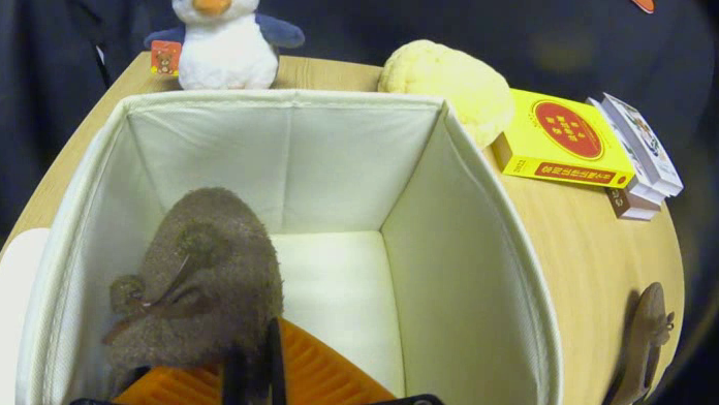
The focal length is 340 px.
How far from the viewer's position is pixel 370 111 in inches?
7.57

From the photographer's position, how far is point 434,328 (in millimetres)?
198

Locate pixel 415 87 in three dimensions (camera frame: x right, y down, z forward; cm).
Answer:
(6.8, -14.0, 35.2)

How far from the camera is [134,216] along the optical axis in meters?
0.15

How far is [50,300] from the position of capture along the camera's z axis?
72 millimetres

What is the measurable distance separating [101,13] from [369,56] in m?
0.60

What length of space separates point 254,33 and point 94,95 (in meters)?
0.60

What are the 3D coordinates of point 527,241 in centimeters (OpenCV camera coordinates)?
(7.7, 2.0, 13.8)

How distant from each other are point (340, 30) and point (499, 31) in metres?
0.32

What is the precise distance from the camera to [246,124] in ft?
0.60

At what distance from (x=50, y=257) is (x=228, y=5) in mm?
321

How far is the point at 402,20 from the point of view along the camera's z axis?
0.54 meters

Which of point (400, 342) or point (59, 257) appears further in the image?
point (400, 342)

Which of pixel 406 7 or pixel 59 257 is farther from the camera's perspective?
pixel 406 7

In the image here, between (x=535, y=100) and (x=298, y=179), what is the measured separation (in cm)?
46.7

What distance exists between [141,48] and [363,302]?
2.558 feet

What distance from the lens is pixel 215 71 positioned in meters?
0.32

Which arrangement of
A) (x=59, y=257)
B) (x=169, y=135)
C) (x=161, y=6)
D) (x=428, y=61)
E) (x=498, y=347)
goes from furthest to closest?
(x=161, y=6) > (x=428, y=61) > (x=169, y=135) > (x=498, y=347) > (x=59, y=257)

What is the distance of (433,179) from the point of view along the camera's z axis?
0.704 ft

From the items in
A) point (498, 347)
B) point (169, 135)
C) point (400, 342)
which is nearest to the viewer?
point (498, 347)

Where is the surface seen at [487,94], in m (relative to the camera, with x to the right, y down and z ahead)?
(0.151, -0.131, 0.346)

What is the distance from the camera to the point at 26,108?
443 mm

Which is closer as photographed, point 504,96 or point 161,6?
point 504,96
